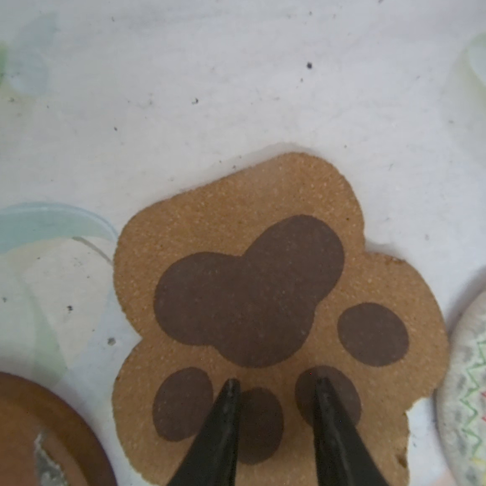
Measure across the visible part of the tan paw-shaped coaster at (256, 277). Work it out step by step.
Actual size ~ 10.8 cm
Edges: (131, 322), (443, 326)
Size in pixels = sqrt((443 - 131)**2 + (326 - 322)**2) = 312 px
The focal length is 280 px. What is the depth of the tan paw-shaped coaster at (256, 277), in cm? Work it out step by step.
Depth = focal length * actual size / size in pixels = 280 * 10.8 / 312 = 9.7 cm
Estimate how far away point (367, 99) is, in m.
0.106
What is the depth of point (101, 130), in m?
0.107
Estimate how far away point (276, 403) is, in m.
0.096
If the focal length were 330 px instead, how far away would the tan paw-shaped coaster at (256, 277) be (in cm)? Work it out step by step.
Depth = focal length * actual size / size in pixels = 330 * 10.8 / 312 = 11.4 cm
